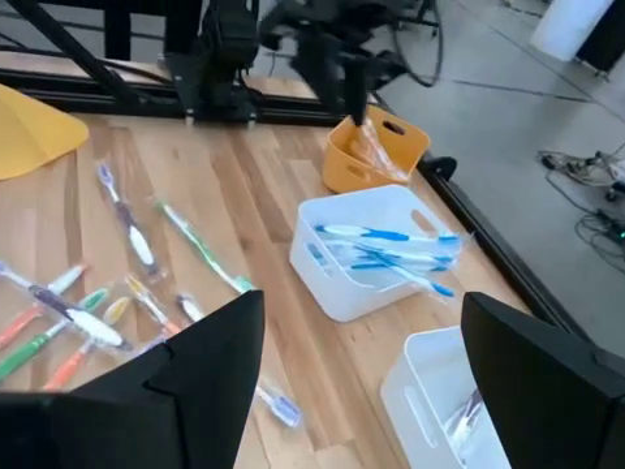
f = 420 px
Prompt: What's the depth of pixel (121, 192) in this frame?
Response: About 55.0 centimetres

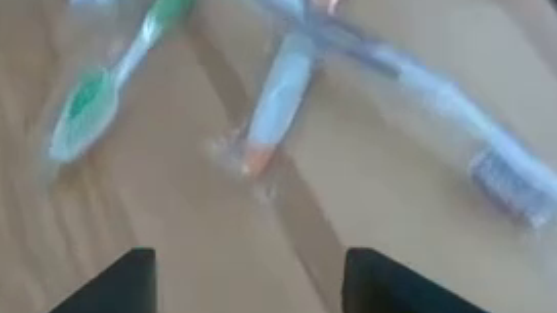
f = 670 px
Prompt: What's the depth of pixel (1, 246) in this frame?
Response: About 19.1 centimetres

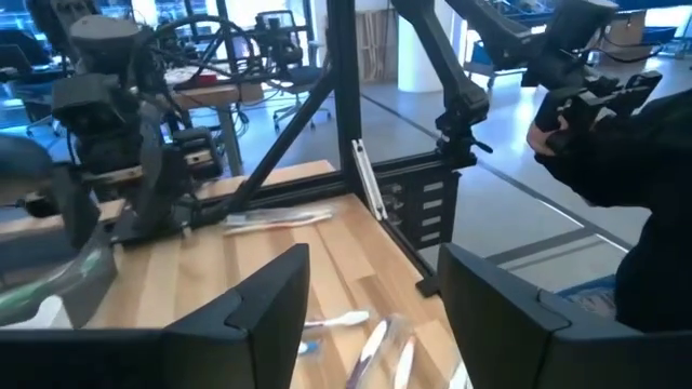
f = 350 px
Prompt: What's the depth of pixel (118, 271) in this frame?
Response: About 52.0 centimetres

